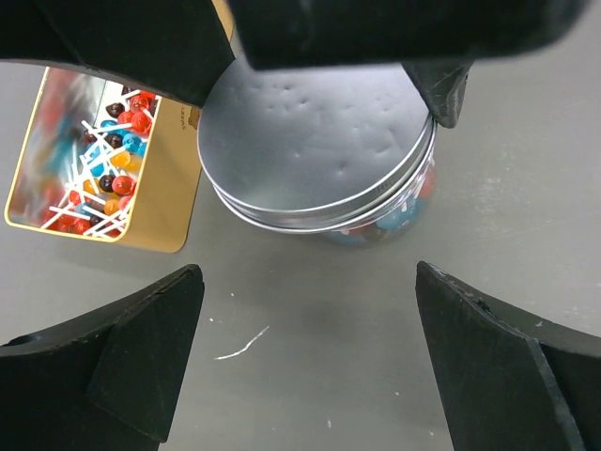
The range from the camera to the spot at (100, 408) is 7.8 centimetres.
